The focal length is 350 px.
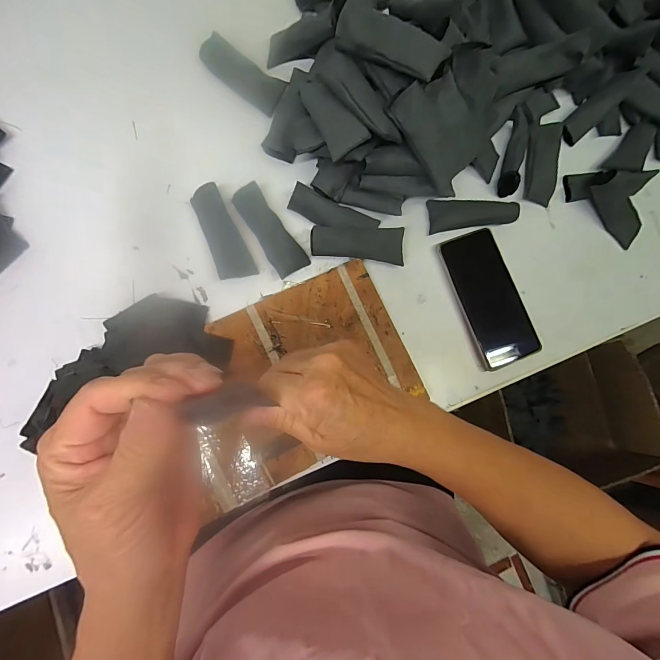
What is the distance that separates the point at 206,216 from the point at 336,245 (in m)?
0.144

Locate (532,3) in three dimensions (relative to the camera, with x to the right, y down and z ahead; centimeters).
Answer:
(22.7, -36.7, 39.4)

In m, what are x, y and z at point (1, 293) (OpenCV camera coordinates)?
(-0.328, -0.036, 0.351)

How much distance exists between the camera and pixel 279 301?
37.8 centimetres

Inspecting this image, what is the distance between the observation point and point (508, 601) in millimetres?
209

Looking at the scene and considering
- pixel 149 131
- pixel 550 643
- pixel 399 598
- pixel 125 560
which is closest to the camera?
pixel 125 560

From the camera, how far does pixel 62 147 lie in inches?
15.04

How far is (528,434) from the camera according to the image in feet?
3.012

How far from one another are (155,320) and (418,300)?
288 mm

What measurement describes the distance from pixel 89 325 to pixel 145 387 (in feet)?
0.908

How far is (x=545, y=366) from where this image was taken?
1.382 ft

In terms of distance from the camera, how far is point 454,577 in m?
0.233

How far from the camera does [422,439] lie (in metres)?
0.226

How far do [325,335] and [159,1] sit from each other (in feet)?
1.599

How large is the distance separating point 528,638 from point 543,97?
1.829 ft

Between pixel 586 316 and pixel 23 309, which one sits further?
pixel 586 316

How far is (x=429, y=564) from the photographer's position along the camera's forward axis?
248 mm

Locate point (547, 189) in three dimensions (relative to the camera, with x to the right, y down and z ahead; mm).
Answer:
(279, -179, 449)

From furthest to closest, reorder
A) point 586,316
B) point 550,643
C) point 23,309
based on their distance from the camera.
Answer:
point 586,316, point 23,309, point 550,643

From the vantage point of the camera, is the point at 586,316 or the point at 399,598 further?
the point at 586,316

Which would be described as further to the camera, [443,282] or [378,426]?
[443,282]

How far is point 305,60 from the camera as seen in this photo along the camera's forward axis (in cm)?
40.8

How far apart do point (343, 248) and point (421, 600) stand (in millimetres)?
312
